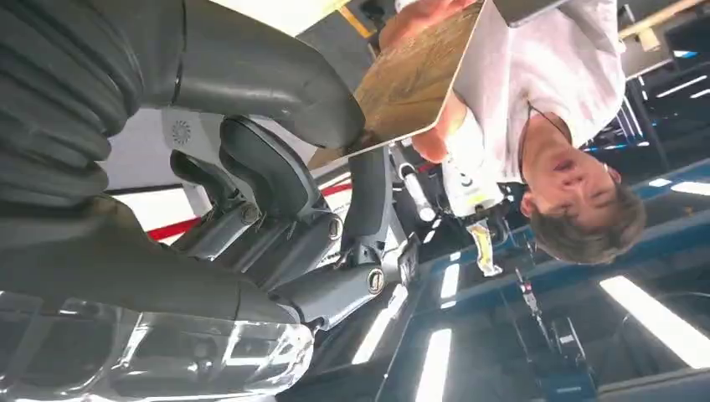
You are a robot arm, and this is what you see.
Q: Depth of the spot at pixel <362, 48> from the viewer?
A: 2.80 metres
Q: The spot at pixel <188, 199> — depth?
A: 3.67 metres
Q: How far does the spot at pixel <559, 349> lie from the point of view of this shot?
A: 2.03 metres
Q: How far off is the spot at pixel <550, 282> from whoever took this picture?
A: 4.11 metres
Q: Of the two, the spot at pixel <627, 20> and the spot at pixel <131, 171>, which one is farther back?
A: the spot at pixel <131, 171>
